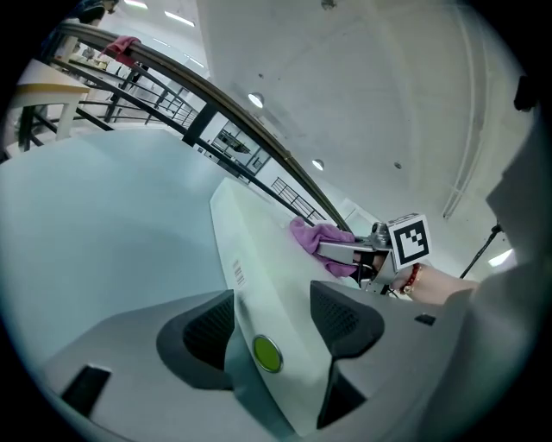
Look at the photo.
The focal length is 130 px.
the surface at <222, 177> distance to camera: 0.43 metres
the surface at <275, 268> depth estimate: 0.11 metres
distance from camera to the surface at <241, 249>: 0.12 metres
depth reading for the surface at <247, 243>: 0.12 metres
sensor-to-surface at <212, 169> distance: 0.42 metres
